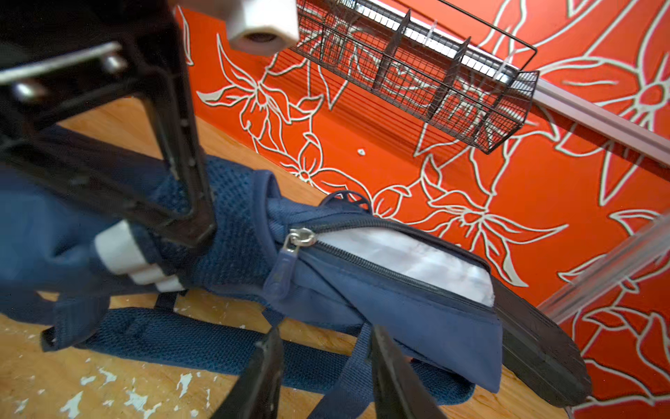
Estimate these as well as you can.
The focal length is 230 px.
Estimate the distance from the camera to point column 415, row 59. Report lengths in m.
0.488
Please report the distance between the lens and point column 391, row 46. Report lengths in m.
0.404
Which of these two is further from the camera: point column 368, row 320, point column 308, row 86?
point column 308, row 86
How far away does point column 199, row 344 sit from the point where this was shot (m)?
0.233
Which one is more in the foreground, point column 290, row 72 or point column 142, row 214?
point column 142, row 214
Point column 290, row 72 is how far from point column 142, row 214 (m)?
0.595
Measure point column 199, row 344 to point column 368, row 320, straight line. Report lengths in m.
0.186
